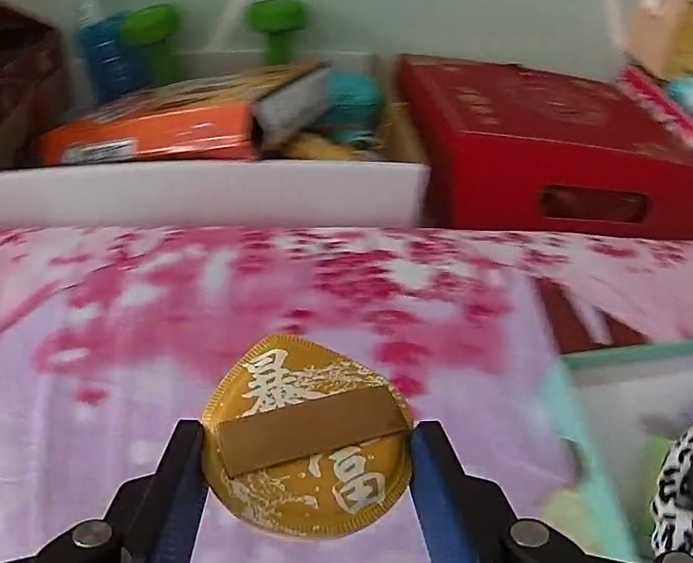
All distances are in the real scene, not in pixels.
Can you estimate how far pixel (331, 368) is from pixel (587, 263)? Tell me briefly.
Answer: Looks like 13.1 inches.
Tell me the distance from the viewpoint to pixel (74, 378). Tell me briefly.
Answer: Close to 10.6 inches.
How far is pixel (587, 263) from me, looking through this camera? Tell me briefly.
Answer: That's 15.3 inches.
